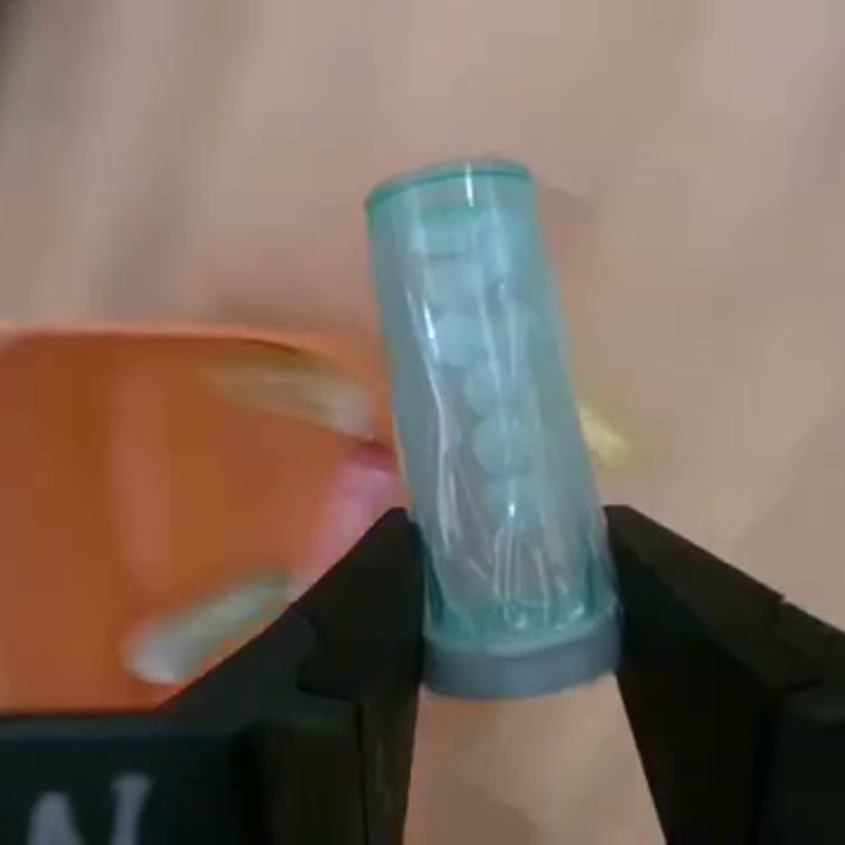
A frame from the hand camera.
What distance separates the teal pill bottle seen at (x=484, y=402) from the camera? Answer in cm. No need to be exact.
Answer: 9cm.
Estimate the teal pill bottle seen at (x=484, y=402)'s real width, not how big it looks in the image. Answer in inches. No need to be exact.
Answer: 1in.
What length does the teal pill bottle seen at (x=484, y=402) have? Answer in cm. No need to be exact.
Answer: 6cm.
